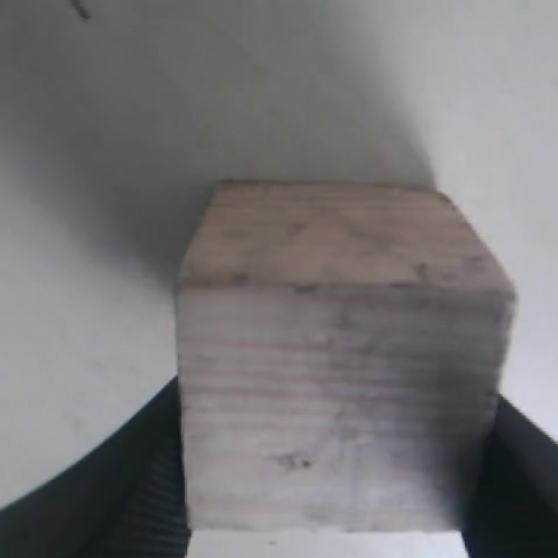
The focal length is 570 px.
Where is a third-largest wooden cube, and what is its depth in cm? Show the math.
Pixel: (338, 360)
Endpoints: (178, 355), (504, 358)
Size in the image = √((504 − 178)² + (358 − 355)²) = 326 px
Actual size ≈ 4.9 cm
Distance = focal length × actual size / size in the image = 570 × 4.9 / 326 = 8.6 cm
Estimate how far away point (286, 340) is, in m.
0.084
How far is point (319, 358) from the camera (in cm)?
8.6
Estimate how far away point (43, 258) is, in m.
0.134
